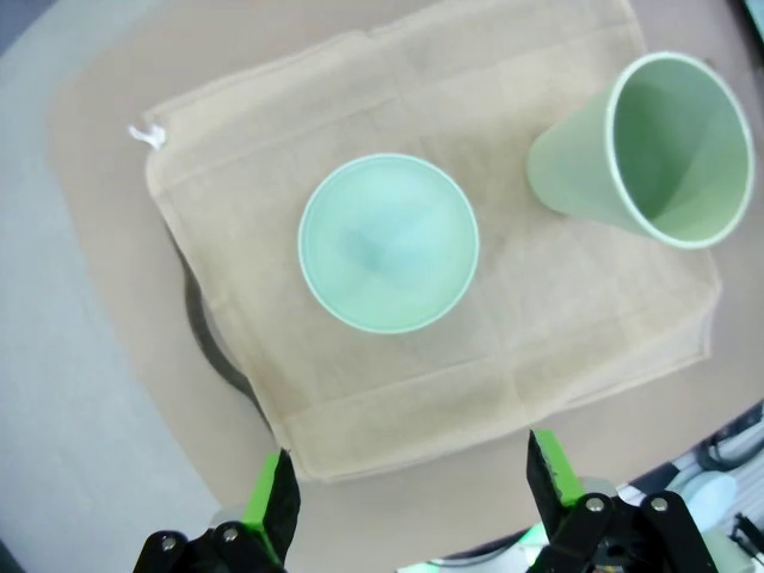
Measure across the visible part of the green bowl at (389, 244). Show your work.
Real span ≈ 11.8 cm
Edge pixels: (388, 154), (388, 333)
Span in pixels = 333 - 154 = 179 px
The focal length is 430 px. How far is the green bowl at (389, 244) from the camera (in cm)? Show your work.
Depth = focal length × real span / span in pixels = 430 × 11.8 / 179 = 28.3 cm
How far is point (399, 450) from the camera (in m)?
0.342
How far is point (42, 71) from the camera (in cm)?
26.9
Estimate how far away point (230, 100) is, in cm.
28.4
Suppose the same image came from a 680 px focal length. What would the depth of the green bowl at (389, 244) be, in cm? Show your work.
Depth = focal length × real span / span in pixels = 680 × 11.8 / 179 = 44.8 cm
